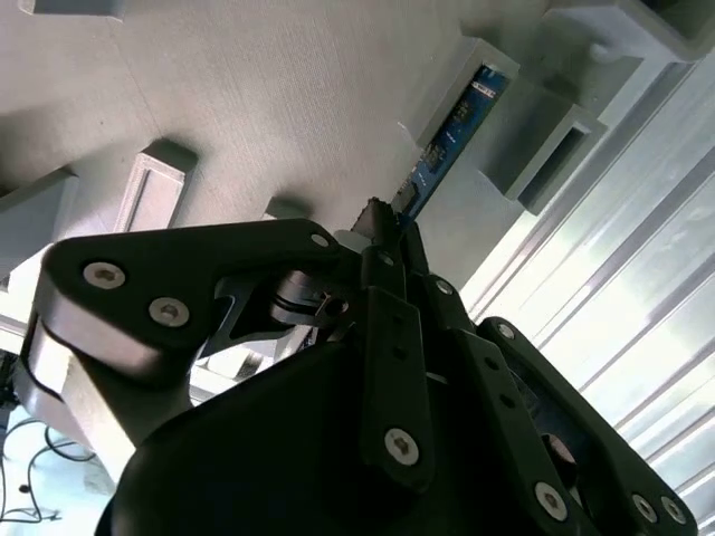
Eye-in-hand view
If I'm looking through this camera, how far away is point (674, 273) (centimeters)?
19.8
Check whether point (537, 125) lies at a greater depth than point (29, 294). (Y/N)
N.
What distance separates point (25, 275) from the camera (centimeters)?
19.7
Verify: point (671, 258) has smaller depth from the camera than point (435, 121). (Y/N)
N.
